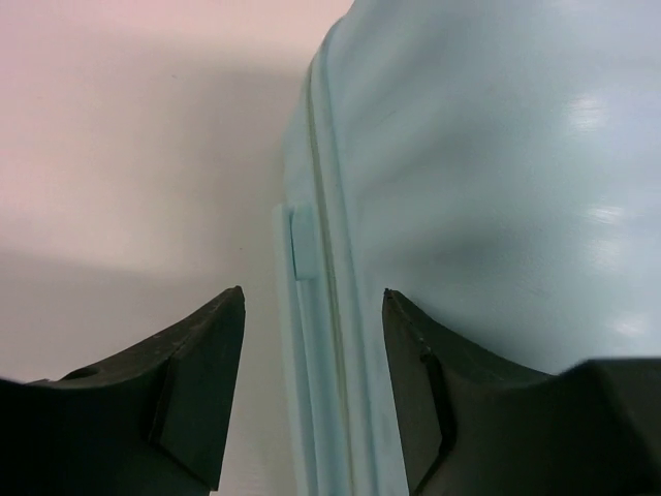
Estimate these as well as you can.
Of the spot at pixel (318, 314) and the spot at pixel (459, 354), the camera is farther from the spot at pixel (318, 314).
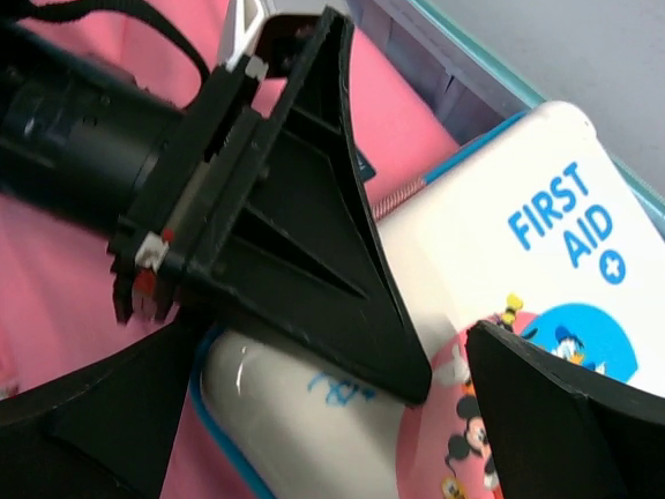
Of the spot at pixel (192, 19) and the spot at pixel (654, 330), the camera is farther from the spot at pixel (192, 19).
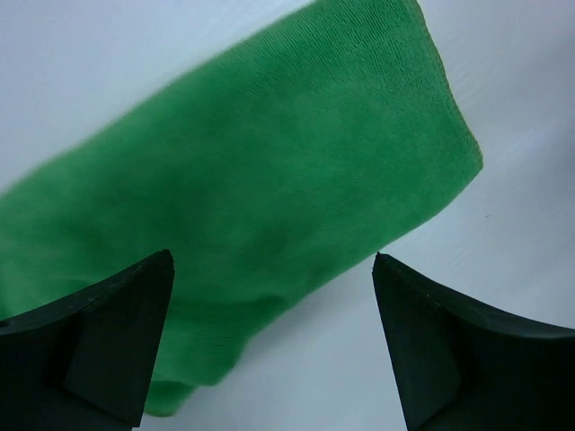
Of the spot at pixel (202, 209) and the spot at pixel (478, 195), the camera is farther from the spot at pixel (478, 195).
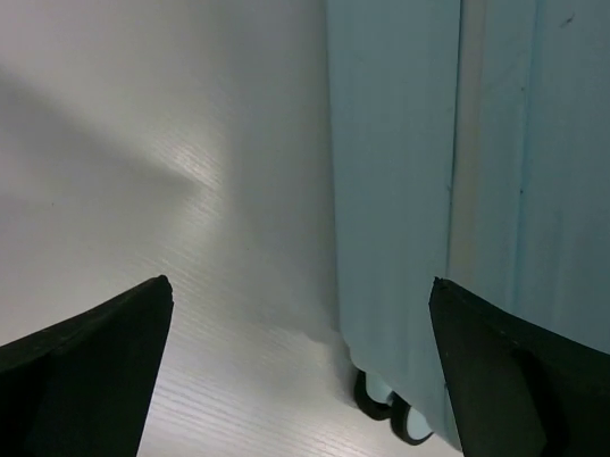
Of the spot at pixel (22, 118) and the spot at pixel (353, 273), the camera is farther from the spot at pixel (353, 273).
